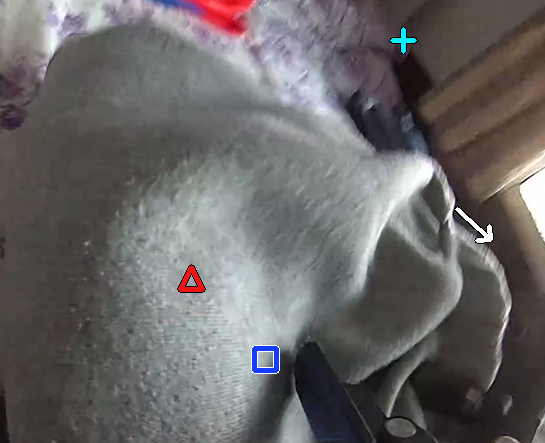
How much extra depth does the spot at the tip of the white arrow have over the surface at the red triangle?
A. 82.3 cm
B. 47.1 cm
A
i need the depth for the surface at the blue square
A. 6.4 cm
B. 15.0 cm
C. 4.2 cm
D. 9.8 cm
D
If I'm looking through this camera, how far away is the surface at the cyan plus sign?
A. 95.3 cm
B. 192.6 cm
A
